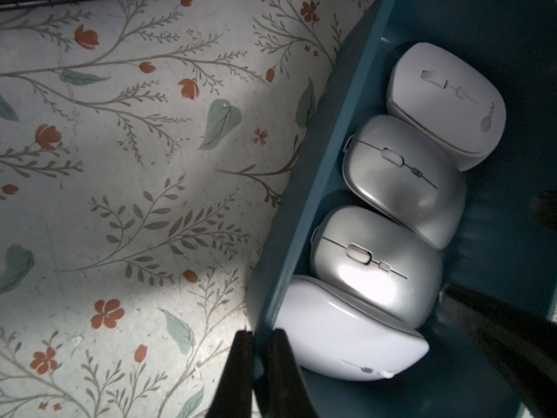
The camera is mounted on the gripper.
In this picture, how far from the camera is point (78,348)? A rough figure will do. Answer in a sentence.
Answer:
From the viewpoint of this photo, point (78,348) is 12 cm away.
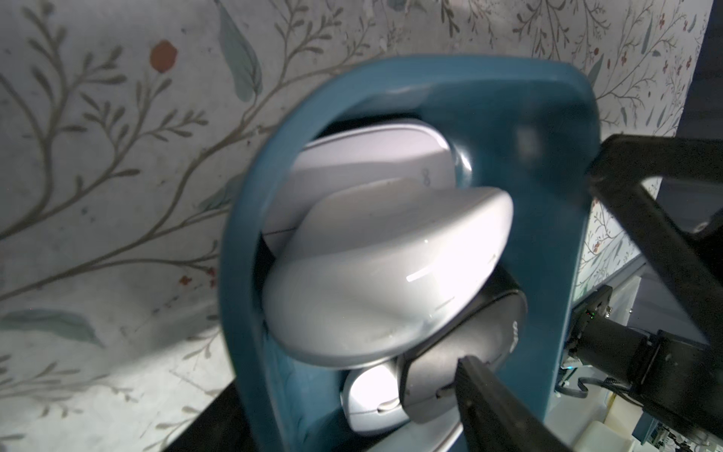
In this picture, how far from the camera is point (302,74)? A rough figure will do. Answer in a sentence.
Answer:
From the viewpoint of this photo, point (302,74) is 11 cm away.
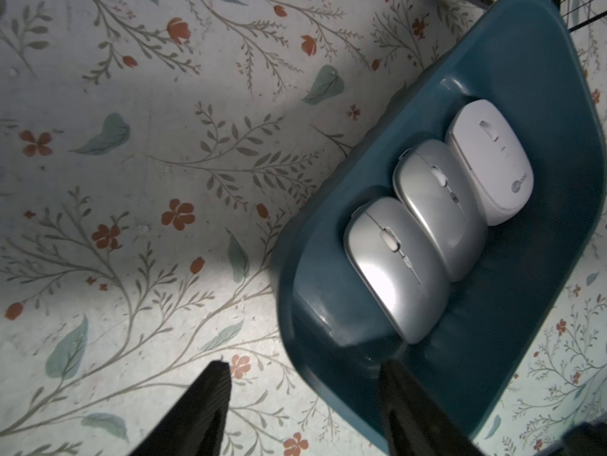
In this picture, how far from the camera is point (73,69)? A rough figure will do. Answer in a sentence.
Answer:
From the viewpoint of this photo, point (73,69) is 12 cm away.
